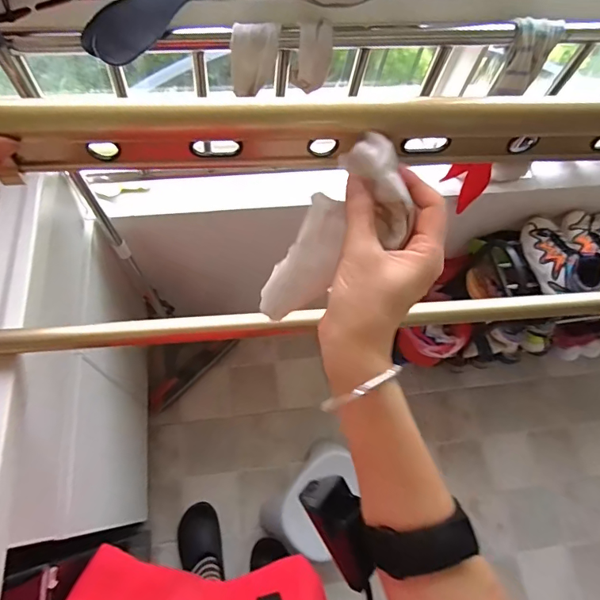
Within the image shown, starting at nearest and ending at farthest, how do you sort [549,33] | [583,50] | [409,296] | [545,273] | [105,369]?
[409,296], [549,33], [583,50], [105,369], [545,273]

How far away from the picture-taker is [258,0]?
2.098ft

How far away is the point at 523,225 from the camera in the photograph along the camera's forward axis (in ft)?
3.83

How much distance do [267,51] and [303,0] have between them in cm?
11.8

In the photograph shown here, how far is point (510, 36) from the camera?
687mm

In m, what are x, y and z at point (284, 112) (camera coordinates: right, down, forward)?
(-0.010, -0.121, 0.277)

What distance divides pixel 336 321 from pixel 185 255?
91.9 cm

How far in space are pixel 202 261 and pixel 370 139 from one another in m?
0.93

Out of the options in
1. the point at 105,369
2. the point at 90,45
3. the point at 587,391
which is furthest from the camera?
the point at 587,391

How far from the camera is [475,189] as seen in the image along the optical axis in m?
1.00

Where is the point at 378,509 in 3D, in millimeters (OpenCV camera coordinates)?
(47, 126, 288)

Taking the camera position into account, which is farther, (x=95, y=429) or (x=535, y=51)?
(x=95, y=429)

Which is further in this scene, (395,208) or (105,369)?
(105,369)

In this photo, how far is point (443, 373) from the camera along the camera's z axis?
1471mm

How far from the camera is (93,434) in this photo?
0.81m

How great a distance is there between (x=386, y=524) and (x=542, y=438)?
1320 mm

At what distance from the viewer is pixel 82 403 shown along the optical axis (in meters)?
0.76

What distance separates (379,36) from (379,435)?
630mm

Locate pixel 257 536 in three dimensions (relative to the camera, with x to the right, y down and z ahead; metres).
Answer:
(-0.122, 0.647, 1.305)

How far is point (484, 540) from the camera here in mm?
1377

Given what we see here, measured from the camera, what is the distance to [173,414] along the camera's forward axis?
1.36 meters

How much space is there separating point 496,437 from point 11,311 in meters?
1.39

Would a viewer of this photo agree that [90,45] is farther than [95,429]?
No
